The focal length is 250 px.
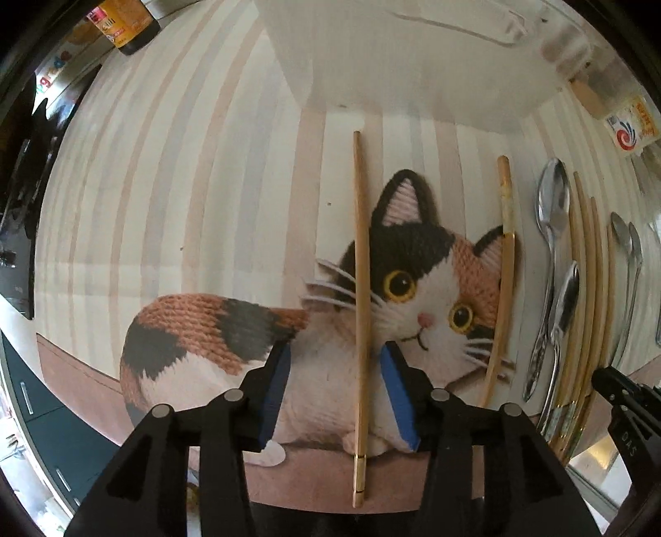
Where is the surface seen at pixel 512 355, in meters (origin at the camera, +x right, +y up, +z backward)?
(0.111, -0.046, -0.122)

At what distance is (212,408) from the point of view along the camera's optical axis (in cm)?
6.7

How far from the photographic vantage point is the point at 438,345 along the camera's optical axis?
124 millimetres

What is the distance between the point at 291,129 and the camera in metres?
0.13

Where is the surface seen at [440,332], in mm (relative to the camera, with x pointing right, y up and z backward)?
(57, -27, -124)

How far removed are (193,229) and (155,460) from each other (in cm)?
12.3

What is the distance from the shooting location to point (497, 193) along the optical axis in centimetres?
12.4

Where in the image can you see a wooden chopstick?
(360, 289)

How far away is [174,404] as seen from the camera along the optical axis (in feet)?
0.43

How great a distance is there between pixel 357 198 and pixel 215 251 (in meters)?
0.08

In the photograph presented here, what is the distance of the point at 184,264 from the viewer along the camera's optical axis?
13.1cm

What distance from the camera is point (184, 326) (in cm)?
13.0

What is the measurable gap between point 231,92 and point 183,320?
15.8 cm

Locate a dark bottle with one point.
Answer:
[127,24]

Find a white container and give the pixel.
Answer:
(413, 54)

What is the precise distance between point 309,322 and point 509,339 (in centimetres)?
11.9

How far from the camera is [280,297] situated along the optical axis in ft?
0.42

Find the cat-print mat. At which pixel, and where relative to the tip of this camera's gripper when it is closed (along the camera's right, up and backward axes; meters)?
[186,186], offset (-0.092, 0.094, -0.001)
